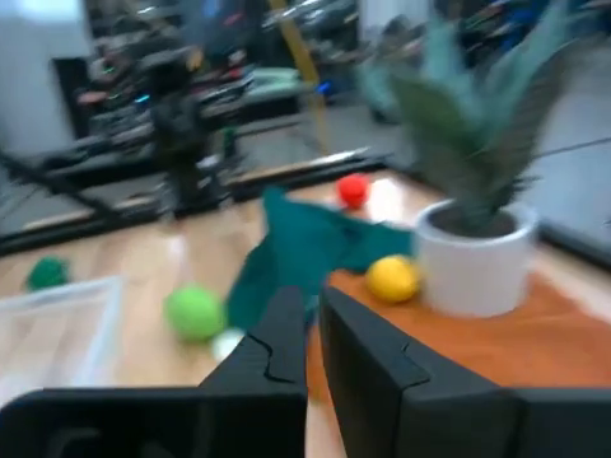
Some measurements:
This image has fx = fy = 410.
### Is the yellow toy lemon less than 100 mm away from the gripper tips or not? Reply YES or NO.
NO.

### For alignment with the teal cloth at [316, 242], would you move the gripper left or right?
right

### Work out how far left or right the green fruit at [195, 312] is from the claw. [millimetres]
75 left

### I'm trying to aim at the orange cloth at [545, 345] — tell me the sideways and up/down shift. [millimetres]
205 right and 137 down

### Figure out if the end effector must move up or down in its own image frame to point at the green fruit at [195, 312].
down

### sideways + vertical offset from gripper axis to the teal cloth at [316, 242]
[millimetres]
49 right and 126 down

